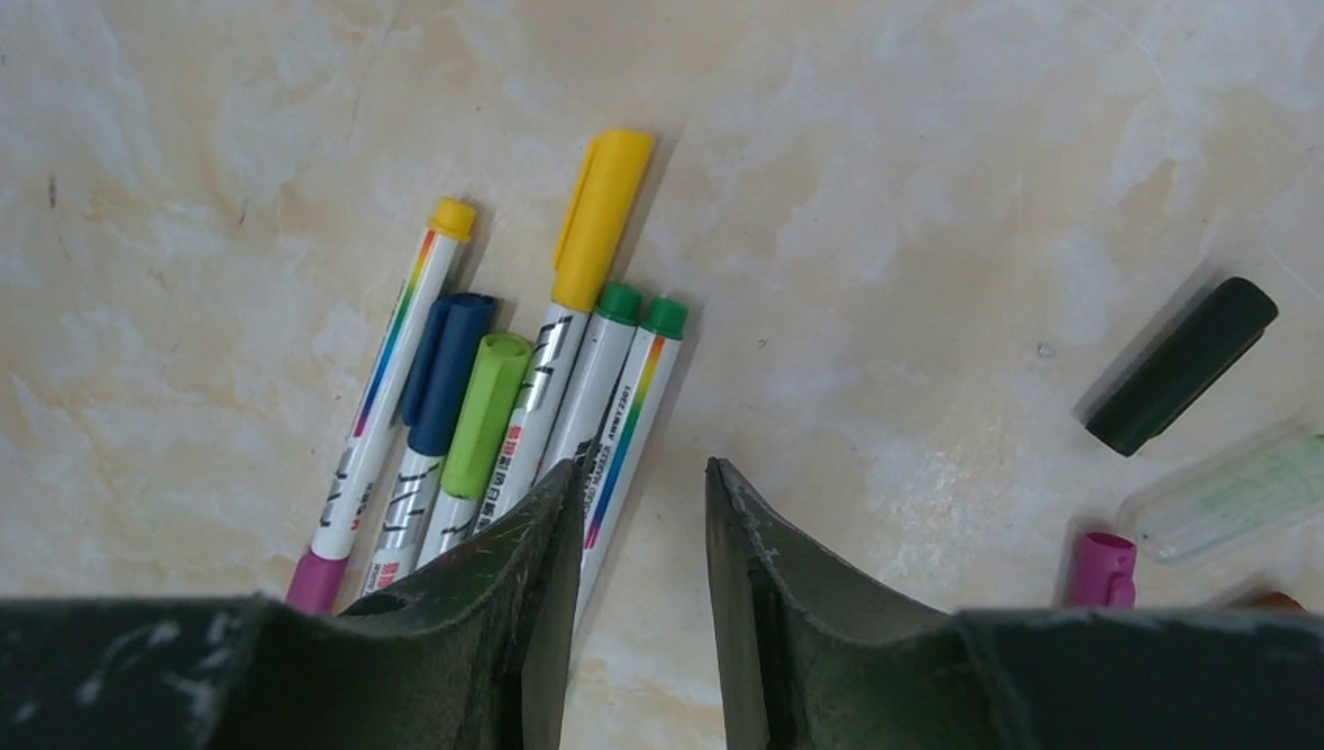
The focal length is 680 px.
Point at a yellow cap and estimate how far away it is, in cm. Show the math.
Location: (622, 147)
Endpoints: (564, 304), (625, 132)
Apparent size = sqrt((625 - 564)^2 + (304 - 132)^2) = 182 px
Real size ≈ 4.0 cm
Distance = focal length * real size / apparent size = 680 * 4.0 / 182 = 14.9 cm
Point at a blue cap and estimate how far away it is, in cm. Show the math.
Location: (456, 328)
Endpoints: (415, 450), (468, 294)
Apparent size = sqrt((468 - 415)^2 + (450 - 294)^2) = 165 px
Real size ≈ 4.1 cm
Distance = focal length * real size / apparent size = 680 * 4.1 / 165 = 16.9 cm
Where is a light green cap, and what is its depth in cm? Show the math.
Location: (503, 350)
Endpoints: (461, 498), (509, 334)
Apparent size = sqrt((509 - 461)^2 + (498 - 334)^2) = 171 px
Real size ≈ 4.3 cm
Distance = focal length * real size / apparent size = 680 * 4.3 / 171 = 17.1 cm
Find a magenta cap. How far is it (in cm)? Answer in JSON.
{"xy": [1106, 553], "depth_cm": 15.1}
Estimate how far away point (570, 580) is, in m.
0.120
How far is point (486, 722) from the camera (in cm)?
6.2
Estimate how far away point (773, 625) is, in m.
0.069
